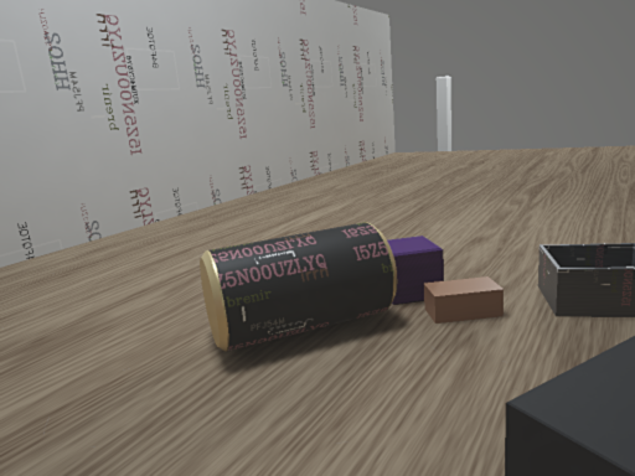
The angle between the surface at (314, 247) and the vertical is 60°.
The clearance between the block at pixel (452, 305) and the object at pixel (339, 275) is 2.4 centimeters.
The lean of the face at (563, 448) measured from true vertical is 0°.
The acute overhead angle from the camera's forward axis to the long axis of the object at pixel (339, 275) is 70°.
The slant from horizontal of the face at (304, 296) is 86°.
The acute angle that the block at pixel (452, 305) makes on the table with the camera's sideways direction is 4°.
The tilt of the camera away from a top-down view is 75°.
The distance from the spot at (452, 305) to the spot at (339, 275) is 8.2 centimeters.
